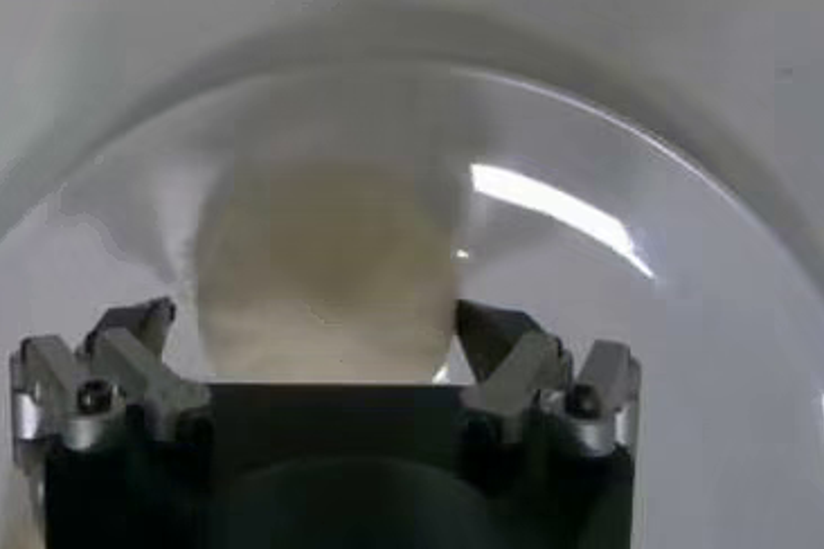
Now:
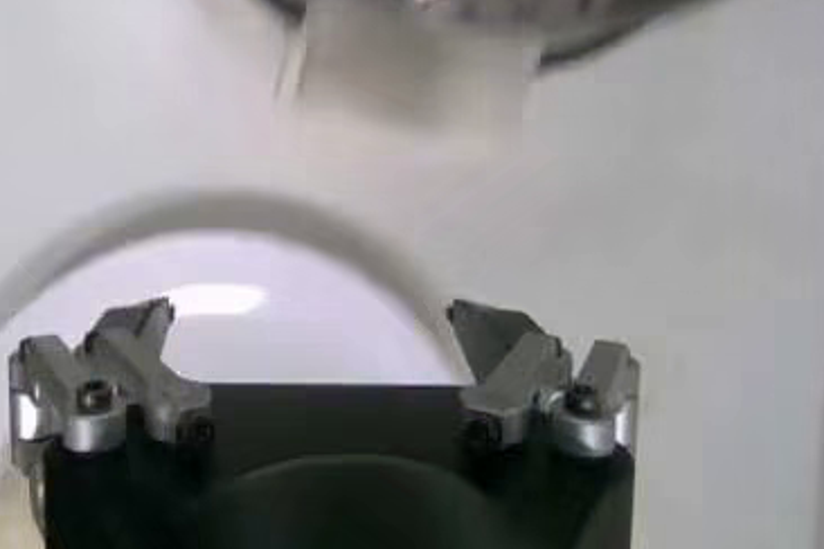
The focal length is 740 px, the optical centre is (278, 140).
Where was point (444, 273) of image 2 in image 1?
[765, 123]
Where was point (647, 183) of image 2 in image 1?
out of view
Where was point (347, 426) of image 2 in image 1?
on the gripper
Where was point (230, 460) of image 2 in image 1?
on the gripper
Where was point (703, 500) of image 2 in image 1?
out of view
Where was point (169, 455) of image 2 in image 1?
on the gripper
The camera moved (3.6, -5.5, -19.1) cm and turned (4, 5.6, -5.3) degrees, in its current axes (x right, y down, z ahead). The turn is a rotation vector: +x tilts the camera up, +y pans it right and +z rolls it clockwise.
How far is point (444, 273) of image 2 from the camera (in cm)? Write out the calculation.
Same point in image 1: (765, 123)
Lens distortion: small
With the camera's turn undone = (765, 123) rotated by (-4, -5.6, 5.3) degrees = (666, 214)
Parallax in x = 666 − 444 = 222 px
Pixels from centre = 666 − 278 = 388 px
Depth = (focal length × move right − pixels from centre × move ahead) / parallax = (740 × 3.6 − 388 × (-19.1)) / 222 = (2664 − (-7410.8)) / 222 = 10074.8 / 222 = 45.4 cm
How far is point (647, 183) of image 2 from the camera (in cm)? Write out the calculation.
Same point in image 1: out of view, so can't triangulate
Depth ≈ 47.0 cm
